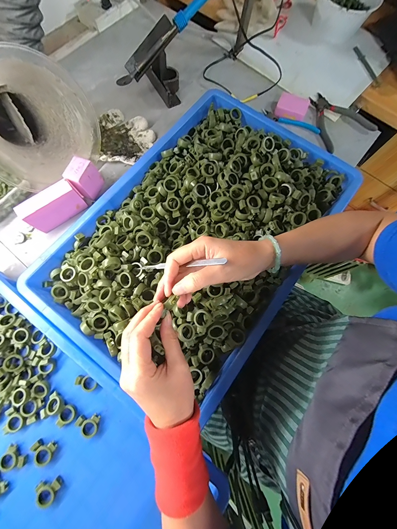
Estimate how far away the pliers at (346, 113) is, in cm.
55.5
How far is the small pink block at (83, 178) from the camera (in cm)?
45.3
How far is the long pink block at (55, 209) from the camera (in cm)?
43.6
